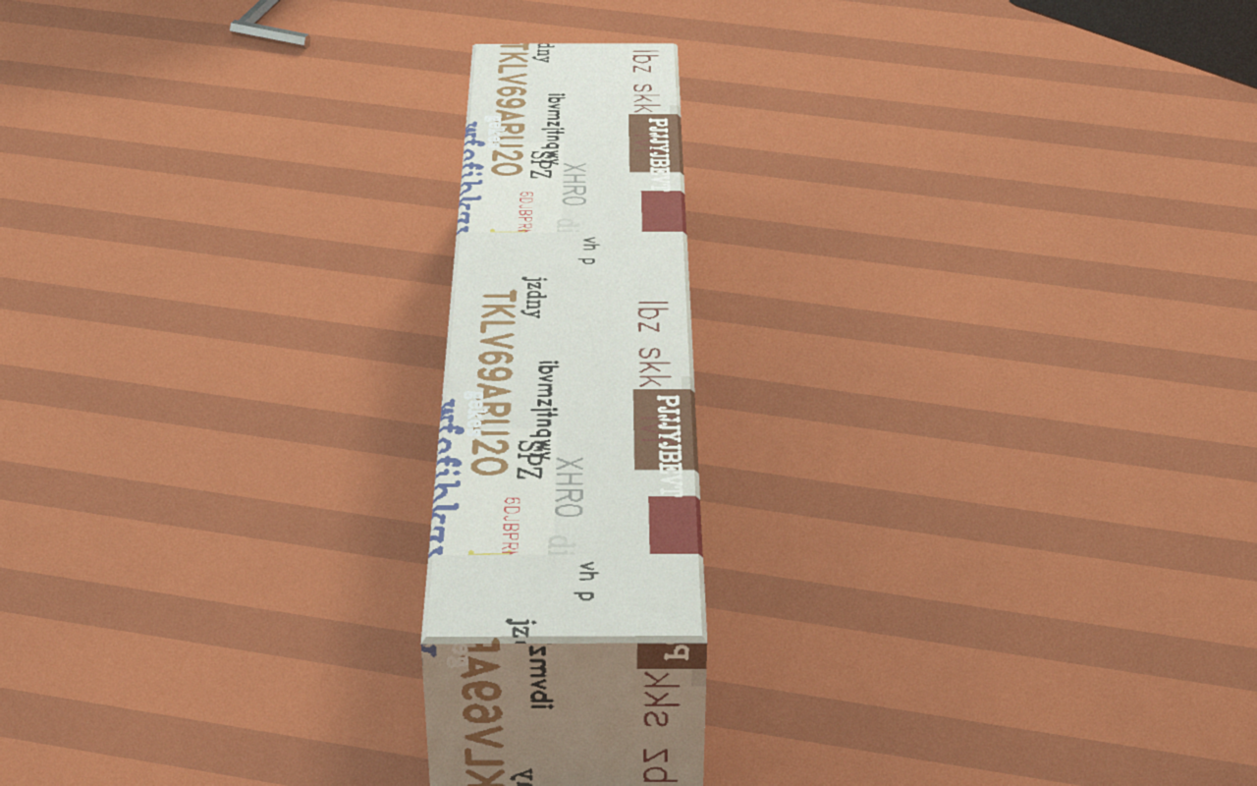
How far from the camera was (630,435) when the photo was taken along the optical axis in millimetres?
428

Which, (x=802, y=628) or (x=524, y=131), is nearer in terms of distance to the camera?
(x=802, y=628)

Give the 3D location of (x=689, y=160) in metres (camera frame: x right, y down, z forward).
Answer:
(0.014, -0.054, 0.573)

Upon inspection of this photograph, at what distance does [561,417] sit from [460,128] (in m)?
0.17

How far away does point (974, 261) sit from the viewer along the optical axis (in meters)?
0.54

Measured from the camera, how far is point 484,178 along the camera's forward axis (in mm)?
496

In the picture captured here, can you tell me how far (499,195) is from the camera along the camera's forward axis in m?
0.49

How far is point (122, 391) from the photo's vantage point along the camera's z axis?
501 millimetres

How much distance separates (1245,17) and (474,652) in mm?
175

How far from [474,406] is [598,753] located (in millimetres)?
69

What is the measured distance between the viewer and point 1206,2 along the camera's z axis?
17.09 inches

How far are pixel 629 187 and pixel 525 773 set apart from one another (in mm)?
138

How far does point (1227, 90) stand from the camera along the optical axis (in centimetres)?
60.0

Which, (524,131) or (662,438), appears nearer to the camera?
(662,438)

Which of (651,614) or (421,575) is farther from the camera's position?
(421,575)

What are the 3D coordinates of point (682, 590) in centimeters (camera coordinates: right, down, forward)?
(0.9, 3.2, 39.5)

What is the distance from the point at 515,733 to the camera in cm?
39.8
